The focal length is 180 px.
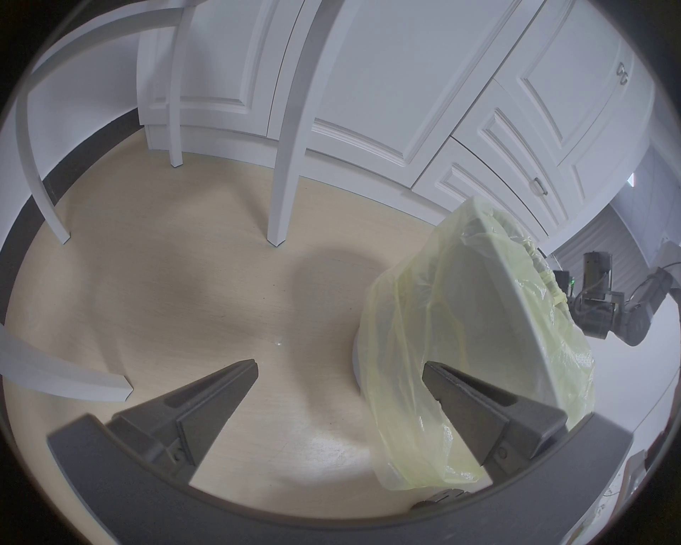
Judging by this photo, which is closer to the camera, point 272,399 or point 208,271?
point 272,399

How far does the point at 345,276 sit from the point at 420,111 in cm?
39.7

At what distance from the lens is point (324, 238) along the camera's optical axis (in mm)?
372

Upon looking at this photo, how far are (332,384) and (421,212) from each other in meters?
0.553

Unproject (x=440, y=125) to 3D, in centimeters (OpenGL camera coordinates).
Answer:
(23.2, 33.9, -31.8)

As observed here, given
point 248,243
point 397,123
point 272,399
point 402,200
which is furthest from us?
point 402,200

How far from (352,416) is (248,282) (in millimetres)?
251

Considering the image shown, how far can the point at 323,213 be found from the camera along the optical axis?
41.3 centimetres

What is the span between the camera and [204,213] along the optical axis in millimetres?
296

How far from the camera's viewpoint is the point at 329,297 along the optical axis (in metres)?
0.306

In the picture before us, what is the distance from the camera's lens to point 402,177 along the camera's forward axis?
0.447 metres

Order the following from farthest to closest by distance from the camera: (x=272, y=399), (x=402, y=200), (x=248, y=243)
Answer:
(x=402, y=200) → (x=248, y=243) → (x=272, y=399)

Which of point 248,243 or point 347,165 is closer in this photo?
point 248,243

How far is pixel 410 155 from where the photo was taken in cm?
39.3

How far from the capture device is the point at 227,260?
0.270 meters

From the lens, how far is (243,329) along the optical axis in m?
0.229

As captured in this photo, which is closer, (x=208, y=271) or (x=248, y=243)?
(x=208, y=271)

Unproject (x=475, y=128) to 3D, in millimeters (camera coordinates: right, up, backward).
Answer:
(326, 344, -302)

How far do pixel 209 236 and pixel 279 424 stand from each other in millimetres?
312

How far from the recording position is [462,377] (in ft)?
0.214

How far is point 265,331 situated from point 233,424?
0.132 meters

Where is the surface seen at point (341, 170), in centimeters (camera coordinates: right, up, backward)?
(0.5, 27.2, -44.6)

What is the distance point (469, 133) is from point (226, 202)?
0.578 meters
